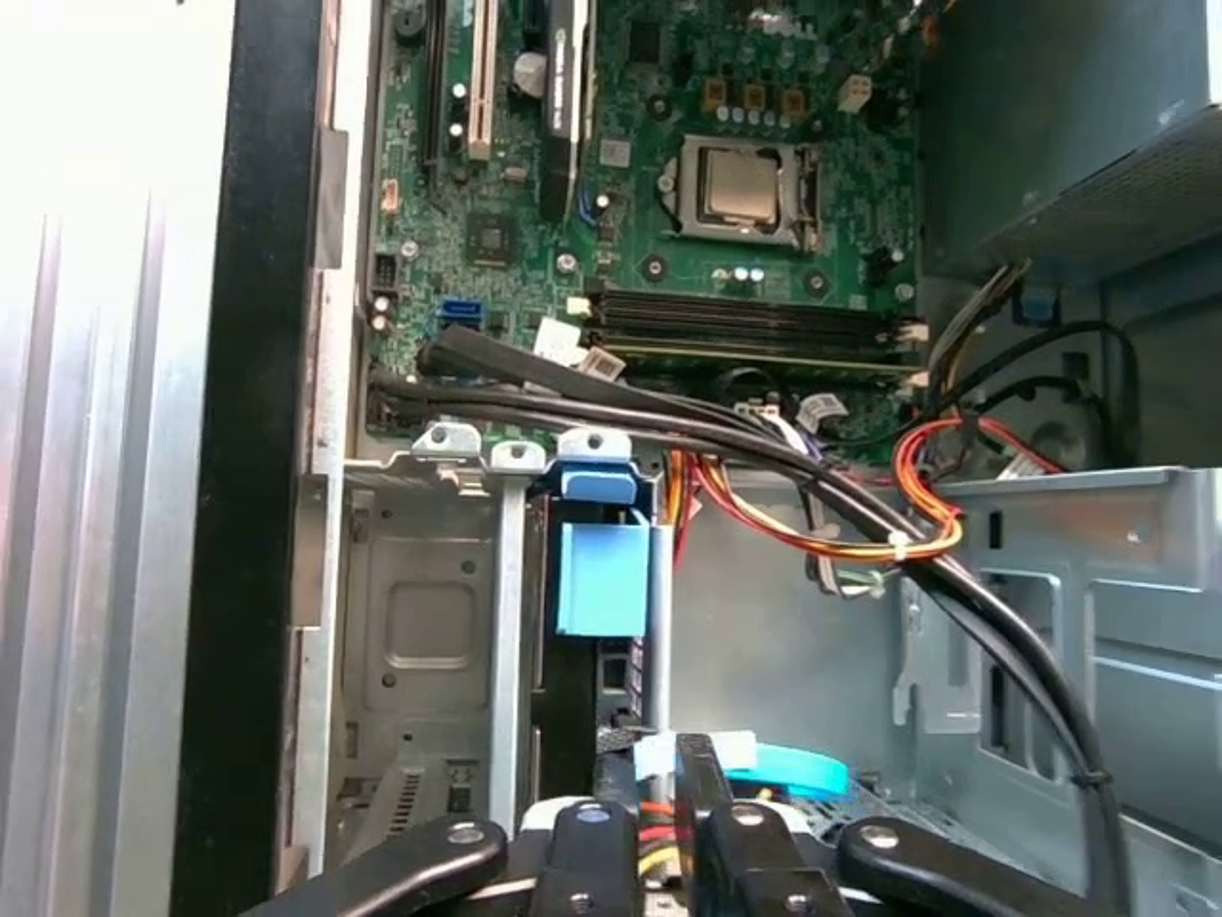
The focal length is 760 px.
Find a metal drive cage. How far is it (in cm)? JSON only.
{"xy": [430, 631], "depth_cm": 31.9}
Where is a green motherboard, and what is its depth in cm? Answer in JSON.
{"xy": [631, 172], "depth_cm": 33.2}
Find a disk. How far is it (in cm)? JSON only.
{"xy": [602, 568], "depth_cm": 17.7}
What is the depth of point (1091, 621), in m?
0.241
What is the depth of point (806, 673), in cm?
34.7
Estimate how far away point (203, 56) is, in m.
0.327
